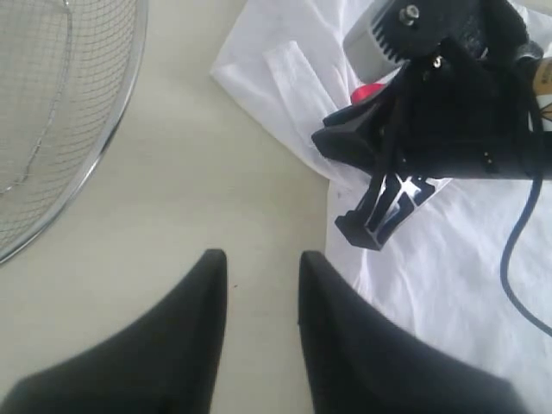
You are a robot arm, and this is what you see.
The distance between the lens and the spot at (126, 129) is 29 centimetres.
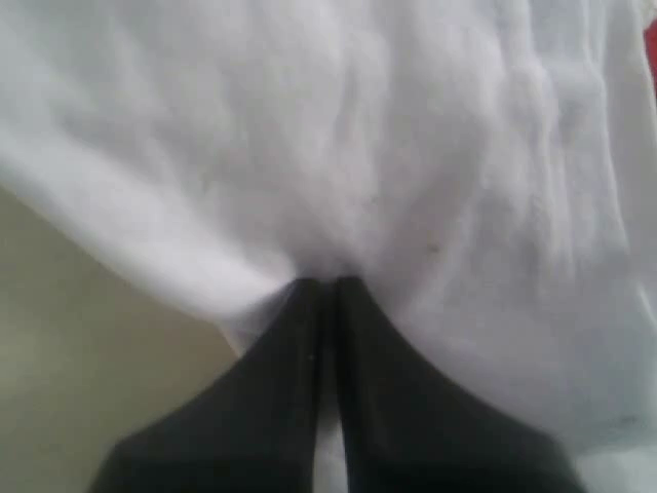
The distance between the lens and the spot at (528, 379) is 13 centimetres.
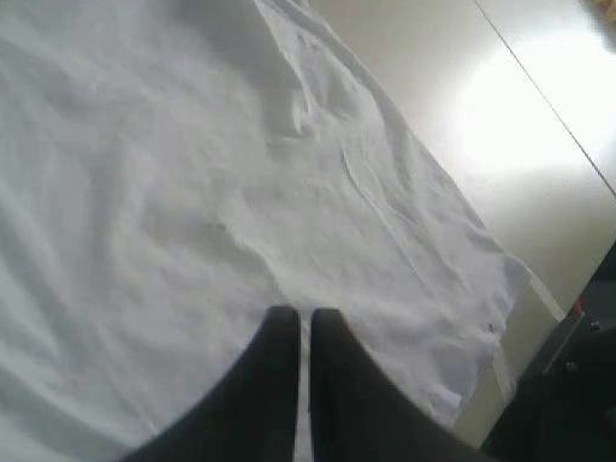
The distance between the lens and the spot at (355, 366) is 9 centimetres.
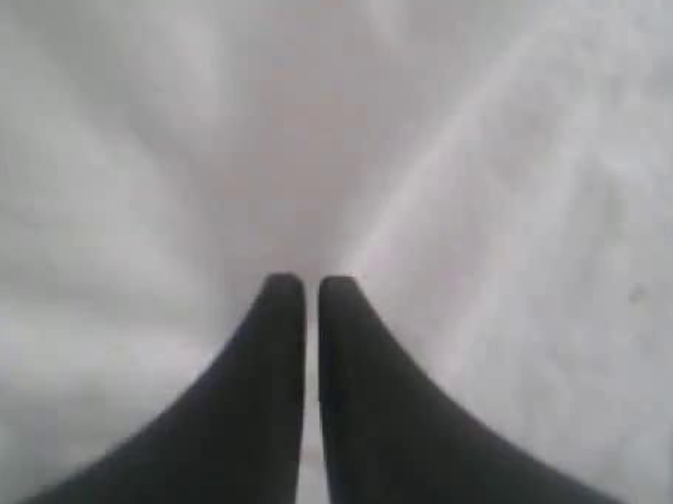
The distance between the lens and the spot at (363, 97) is 13 centimetres.
